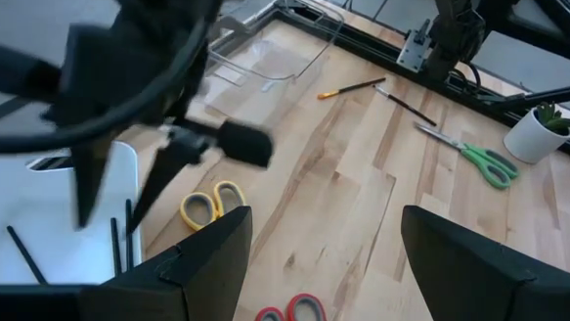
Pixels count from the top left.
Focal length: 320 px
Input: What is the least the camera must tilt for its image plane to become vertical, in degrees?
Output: 50
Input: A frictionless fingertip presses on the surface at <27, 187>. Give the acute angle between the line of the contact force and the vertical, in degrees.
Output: 84
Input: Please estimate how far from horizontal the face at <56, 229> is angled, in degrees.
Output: 1
